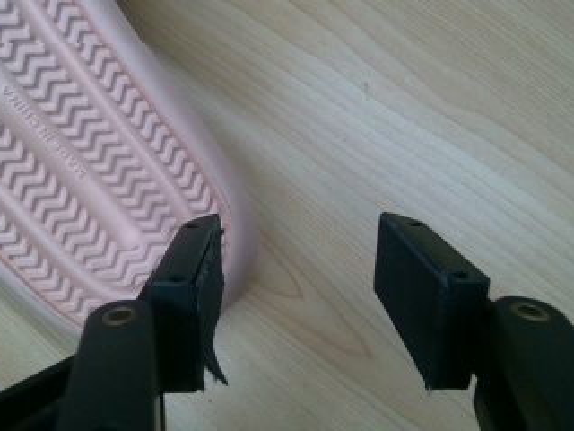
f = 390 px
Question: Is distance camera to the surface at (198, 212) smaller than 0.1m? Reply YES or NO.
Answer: NO

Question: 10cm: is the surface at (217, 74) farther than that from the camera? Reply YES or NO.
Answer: YES

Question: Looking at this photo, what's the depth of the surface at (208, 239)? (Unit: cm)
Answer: The depth is 9.1cm.

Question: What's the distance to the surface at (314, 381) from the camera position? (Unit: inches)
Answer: Approximately 6.9in.

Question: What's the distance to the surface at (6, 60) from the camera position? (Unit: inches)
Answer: Close to 4.8in.

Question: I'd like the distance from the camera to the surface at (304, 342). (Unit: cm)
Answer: 17.7cm from the camera.

